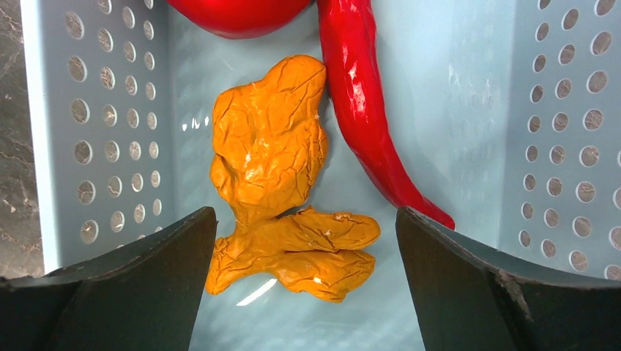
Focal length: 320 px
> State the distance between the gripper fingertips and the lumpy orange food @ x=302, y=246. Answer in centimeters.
2.9 centimeters
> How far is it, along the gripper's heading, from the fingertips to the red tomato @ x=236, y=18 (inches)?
2.1 inches
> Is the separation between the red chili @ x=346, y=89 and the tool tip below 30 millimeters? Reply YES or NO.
NO
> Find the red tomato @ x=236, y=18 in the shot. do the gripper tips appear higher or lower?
lower
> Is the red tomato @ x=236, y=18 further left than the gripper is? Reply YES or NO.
YES
